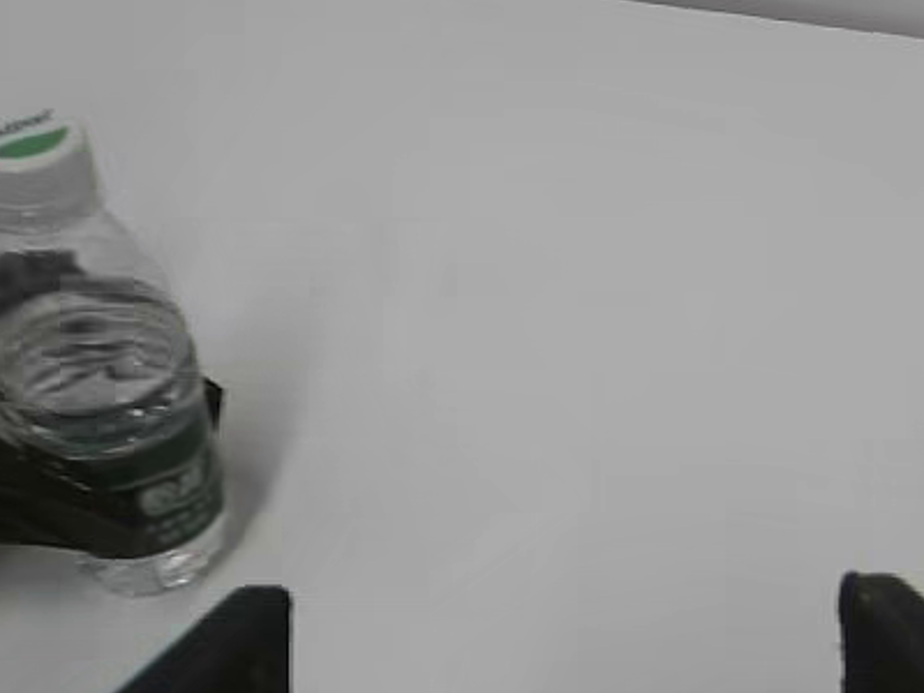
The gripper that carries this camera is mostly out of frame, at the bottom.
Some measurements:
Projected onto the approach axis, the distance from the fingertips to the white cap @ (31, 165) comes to 8.7 in.
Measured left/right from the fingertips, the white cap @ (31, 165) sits 5.7 in to the left.
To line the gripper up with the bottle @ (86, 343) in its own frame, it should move 5.7 in to the left and 1.8 in down.
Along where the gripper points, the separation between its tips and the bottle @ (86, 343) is 9.2 in.
